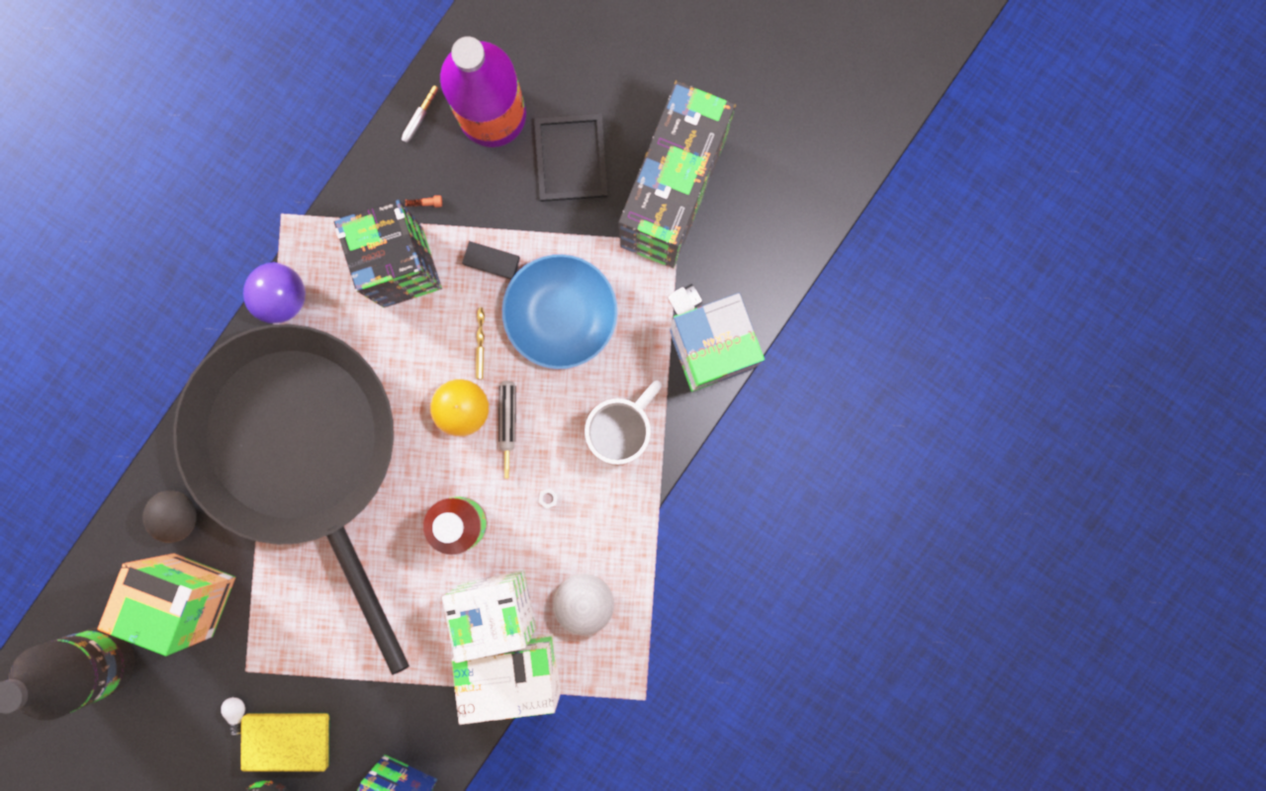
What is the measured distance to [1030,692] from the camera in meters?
2.628

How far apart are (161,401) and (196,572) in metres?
0.781

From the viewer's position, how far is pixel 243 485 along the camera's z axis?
1995mm

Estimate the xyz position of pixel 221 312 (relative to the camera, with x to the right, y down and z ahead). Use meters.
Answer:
(-0.605, -0.121, 2.648)

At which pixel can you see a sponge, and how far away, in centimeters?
(285, 742), 195.9 centimeters

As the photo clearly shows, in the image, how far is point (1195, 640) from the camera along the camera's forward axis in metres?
2.631

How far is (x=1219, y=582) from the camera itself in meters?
2.634

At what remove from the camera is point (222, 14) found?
2.664m

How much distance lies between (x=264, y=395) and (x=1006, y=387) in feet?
3.787

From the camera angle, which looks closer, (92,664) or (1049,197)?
(92,664)

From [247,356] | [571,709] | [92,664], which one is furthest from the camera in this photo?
[571,709]

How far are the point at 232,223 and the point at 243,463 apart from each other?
75.1 cm

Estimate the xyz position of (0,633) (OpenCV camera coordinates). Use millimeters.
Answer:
(-923, 347, 2630)

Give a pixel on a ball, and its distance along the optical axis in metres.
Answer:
(584,604), 1.928 metres

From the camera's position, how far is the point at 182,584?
5.925 ft

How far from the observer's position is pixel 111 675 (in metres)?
1.903

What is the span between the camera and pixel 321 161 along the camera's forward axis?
104.57 inches

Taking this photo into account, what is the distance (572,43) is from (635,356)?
357mm

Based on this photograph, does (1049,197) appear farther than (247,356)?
Yes
